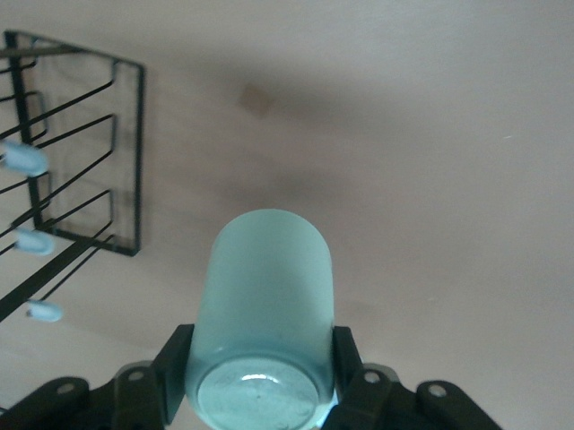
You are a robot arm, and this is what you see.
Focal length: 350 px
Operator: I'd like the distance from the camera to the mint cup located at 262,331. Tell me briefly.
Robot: 12 cm or so.
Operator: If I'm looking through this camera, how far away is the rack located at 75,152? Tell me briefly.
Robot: Estimated at 38 cm.
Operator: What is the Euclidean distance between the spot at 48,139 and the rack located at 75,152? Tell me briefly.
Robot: approx 3 cm
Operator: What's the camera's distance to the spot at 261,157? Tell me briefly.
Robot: Somewhere near 36 cm.
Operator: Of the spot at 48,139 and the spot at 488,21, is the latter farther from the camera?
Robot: No
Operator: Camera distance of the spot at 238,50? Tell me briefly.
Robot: The spot at 238,50 sits about 31 cm away.
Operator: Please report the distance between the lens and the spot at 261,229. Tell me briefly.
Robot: Depth: 18 cm.
